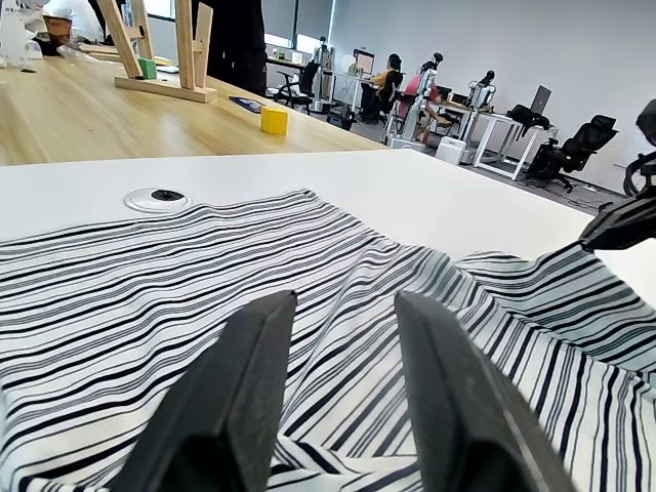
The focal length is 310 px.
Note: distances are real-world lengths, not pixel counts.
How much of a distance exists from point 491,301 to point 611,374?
9.2cm

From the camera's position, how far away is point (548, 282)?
25.4cm

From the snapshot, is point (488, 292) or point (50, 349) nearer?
point (50, 349)

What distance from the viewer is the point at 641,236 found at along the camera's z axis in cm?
21.9

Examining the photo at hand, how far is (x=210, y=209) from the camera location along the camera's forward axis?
1.002 ft

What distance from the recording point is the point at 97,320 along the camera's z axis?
0.18m

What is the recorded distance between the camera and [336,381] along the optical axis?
0.18 m

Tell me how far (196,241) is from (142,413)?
0.486 feet

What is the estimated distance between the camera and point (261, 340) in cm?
6.9

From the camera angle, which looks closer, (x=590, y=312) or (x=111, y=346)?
(x=111, y=346)

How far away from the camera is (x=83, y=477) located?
12.0cm

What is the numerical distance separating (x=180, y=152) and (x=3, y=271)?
0.31 metres

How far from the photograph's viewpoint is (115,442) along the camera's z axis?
13.2 centimetres

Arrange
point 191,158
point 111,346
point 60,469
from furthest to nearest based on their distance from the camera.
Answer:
point 191,158, point 111,346, point 60,469

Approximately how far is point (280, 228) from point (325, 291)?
3.89 inches

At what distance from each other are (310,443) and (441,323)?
4.37 inches

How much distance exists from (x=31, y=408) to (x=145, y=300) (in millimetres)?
75

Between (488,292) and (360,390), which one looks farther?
(488,292)

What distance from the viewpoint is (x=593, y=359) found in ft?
0.76

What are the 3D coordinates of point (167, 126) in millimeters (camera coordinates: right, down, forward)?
(-284, -239, 527)

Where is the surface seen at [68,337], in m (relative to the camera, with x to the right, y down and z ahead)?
(-0.142, 0.038, 0.165)

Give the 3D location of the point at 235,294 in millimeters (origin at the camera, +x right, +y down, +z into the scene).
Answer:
(-70, 19, 218)

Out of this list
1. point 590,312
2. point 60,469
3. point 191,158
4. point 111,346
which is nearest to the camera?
point 60,469
